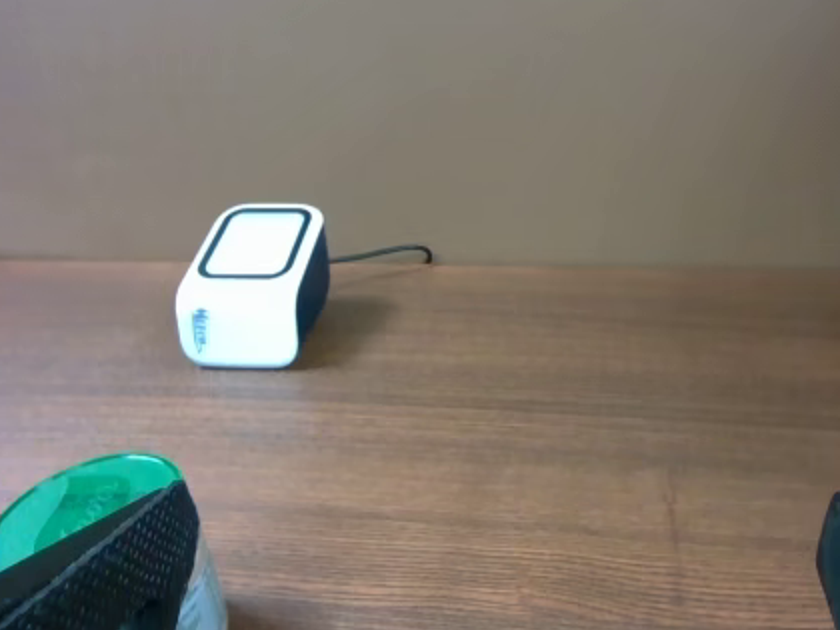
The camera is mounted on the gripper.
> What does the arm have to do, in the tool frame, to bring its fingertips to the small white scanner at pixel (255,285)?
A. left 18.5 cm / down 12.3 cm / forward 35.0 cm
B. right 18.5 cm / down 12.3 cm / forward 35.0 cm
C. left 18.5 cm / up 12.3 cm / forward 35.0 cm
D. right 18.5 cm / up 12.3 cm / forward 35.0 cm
A. left 18.5 cm / down 12.3 cm / forward 35.0 cm
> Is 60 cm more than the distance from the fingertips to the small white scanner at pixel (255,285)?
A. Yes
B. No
A. Yes
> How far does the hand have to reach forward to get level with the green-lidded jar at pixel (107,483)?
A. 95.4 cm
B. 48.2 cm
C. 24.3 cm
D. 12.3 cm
D. 12.3 cm
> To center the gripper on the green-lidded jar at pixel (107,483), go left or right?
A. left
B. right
A. left
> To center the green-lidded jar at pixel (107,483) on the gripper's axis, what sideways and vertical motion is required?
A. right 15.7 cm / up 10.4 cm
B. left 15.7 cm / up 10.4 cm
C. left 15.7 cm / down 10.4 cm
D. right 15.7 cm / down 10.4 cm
C. left 15.7 cm / down 10.4 cm
